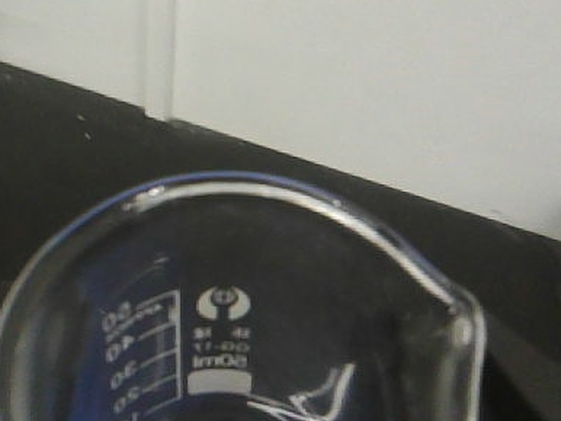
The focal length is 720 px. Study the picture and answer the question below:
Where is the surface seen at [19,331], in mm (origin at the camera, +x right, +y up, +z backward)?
(-34, -16, -92)

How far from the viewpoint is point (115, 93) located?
79.3 centimetres

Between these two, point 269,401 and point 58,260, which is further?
point 269,401

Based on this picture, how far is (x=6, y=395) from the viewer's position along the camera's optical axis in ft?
0.286

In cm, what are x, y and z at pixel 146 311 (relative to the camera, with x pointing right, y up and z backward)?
(-2.0, -1.5, -11.0)

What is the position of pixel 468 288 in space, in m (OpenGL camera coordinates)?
(0.152, -0.062, -0.610)

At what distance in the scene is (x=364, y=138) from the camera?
2.310 feet

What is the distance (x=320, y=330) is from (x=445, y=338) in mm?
21

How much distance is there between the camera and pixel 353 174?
0.725 meters

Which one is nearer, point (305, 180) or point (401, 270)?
point (401, 270)

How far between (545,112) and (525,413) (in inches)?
22.76

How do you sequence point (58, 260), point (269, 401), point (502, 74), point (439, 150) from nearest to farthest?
point (58, 260), point (269, 401), point (502, 74), point (439, 150)

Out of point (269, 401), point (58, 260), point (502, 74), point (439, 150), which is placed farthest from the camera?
point (439, 150)

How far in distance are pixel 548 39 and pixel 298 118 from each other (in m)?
0.239

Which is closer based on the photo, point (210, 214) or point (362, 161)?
point (210, 214)

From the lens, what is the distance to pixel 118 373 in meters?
0.110

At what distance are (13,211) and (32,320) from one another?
21.58 inches

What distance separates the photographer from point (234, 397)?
0.400ft

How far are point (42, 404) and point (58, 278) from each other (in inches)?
0.64

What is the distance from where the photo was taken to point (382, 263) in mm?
107

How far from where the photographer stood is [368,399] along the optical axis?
11.1cm

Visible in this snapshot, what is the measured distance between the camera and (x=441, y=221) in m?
0.681

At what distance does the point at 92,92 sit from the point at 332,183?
29.9 centimetres
